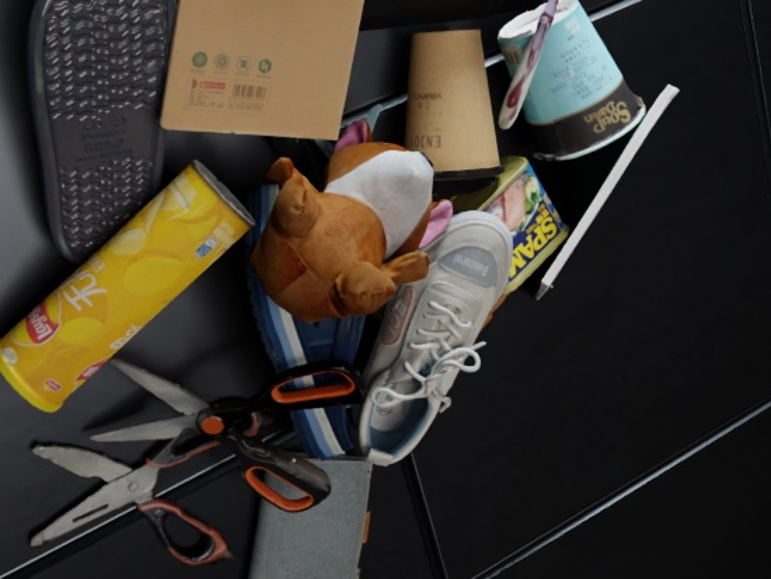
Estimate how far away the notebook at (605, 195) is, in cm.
118.6
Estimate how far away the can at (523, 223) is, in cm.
114.6
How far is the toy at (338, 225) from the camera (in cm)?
99.6
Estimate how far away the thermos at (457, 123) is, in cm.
111.4
